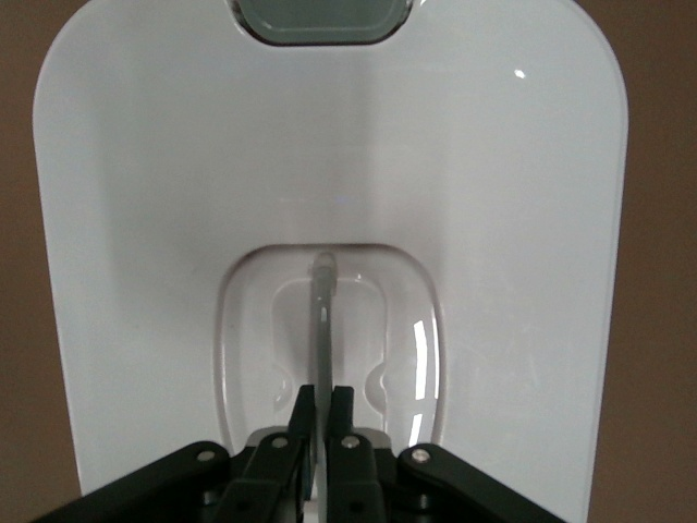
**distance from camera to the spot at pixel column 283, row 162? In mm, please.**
162 mm.

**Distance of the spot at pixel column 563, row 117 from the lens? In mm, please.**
155 mm.

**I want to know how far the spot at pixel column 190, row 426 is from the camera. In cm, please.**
18.6 cm.

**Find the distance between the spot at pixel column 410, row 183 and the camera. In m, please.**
0.162 m.

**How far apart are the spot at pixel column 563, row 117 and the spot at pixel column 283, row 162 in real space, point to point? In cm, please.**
10.6 cm.

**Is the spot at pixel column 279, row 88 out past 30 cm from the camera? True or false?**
False.

